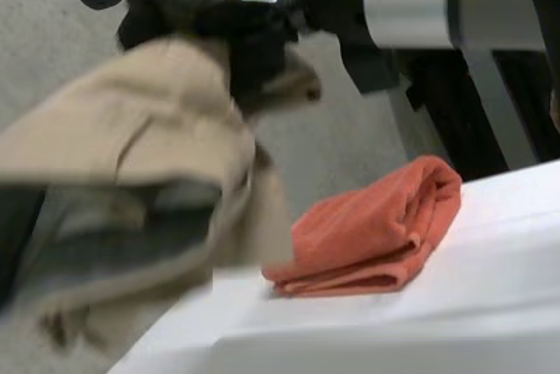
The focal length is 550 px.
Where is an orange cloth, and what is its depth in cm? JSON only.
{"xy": [370, 229], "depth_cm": 58.8}
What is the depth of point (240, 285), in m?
0.779
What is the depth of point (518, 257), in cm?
52.5
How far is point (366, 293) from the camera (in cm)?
59.0
